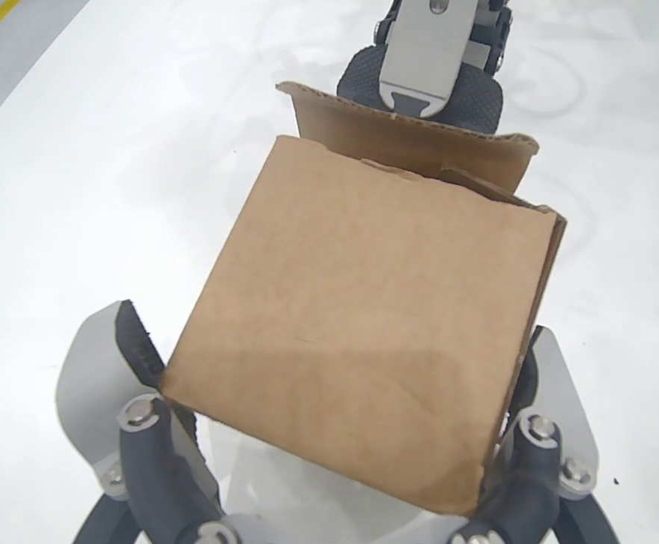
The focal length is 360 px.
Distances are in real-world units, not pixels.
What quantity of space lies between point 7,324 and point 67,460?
0.270 ft

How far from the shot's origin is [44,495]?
14.4 centimetres

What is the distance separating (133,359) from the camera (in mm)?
94

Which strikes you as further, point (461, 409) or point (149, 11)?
point (149, 11)

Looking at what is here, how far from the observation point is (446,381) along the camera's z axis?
0.285ft

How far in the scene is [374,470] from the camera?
8.0 cm

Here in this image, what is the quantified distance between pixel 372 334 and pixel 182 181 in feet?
0.58

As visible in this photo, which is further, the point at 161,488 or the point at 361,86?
the point at 361,86

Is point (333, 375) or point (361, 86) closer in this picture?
point (333, 375)

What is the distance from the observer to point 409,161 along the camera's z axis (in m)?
0.11

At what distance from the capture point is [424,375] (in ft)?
0.29

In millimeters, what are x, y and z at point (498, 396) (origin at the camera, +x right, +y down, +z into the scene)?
(42, 31, 85)

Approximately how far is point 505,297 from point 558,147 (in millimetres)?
187

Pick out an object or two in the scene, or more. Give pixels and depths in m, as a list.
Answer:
- carton [371, 313]: 0.093 m

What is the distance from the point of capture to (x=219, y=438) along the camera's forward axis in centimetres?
15.4

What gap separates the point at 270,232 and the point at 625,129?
10.46 inches

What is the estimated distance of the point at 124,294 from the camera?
18.9 cm

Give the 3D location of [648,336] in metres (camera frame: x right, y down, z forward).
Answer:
(0.164, 0.032, 0.168)
